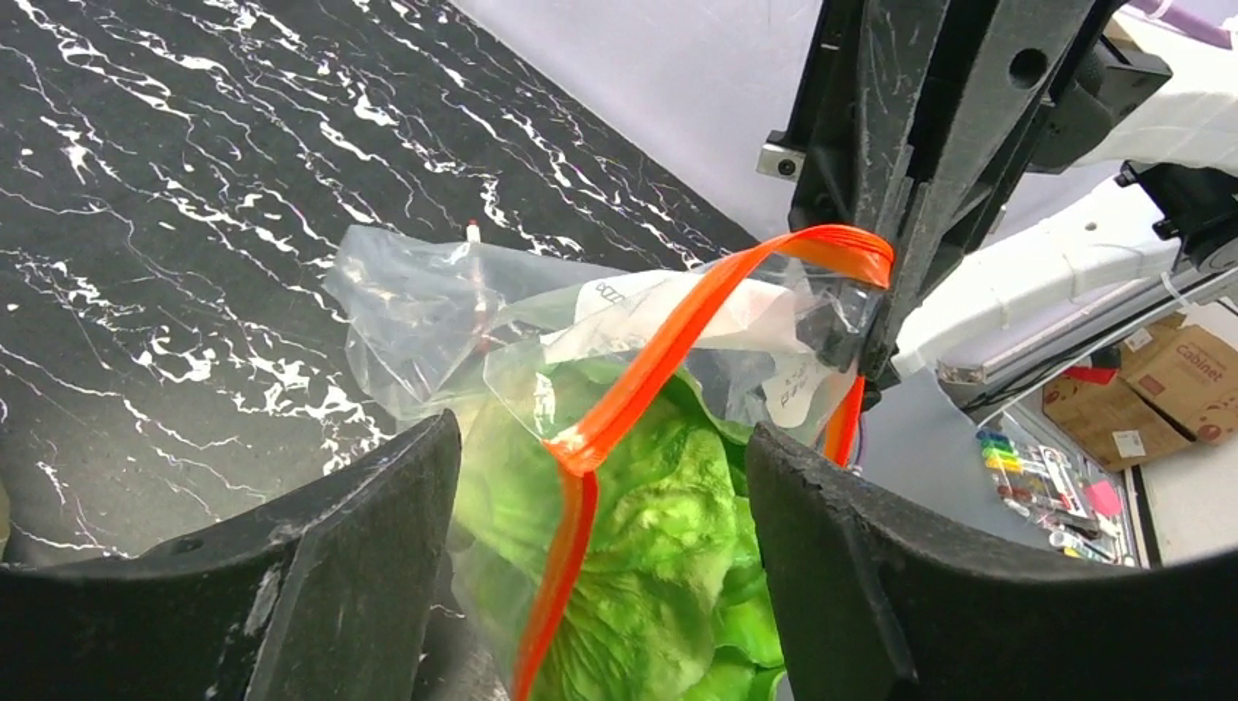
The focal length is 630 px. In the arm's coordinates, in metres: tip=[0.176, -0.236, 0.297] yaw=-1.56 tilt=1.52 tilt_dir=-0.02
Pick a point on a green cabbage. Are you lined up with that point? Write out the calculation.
Green cabbage: at (667, 634)
Going straight down, the gripper lands at: (599, 436)
Error right in the picture ≈ 0.038 m
Error up in the picture ≈ -0.033 m
Picture right, in the arm's axes = (cos(yaw), sin(yaw)) = (cos(-1.56), sin(-1.56)) = (0.011, -1.000)
Picture up, in the arm's axes = (-sin(yaw), cos(yaw)) = (1.000, 0.011)
Move = error right * picture right + error up * picture up = 0.038 * (0.011, -1.000) + (-0.033) * (1.000, 0.011) = (-0.033, -0.038) m
New position = tip + move = (0.176, -0.236) + (-0.033, -0.038) = (0.143, -0.274) m
Length of the move = sqrt((-0.033)^2 + (-0.038)^2) = 0.050 m
Lined up (within 0.02 m)? 0.050 >= 0.02, so no
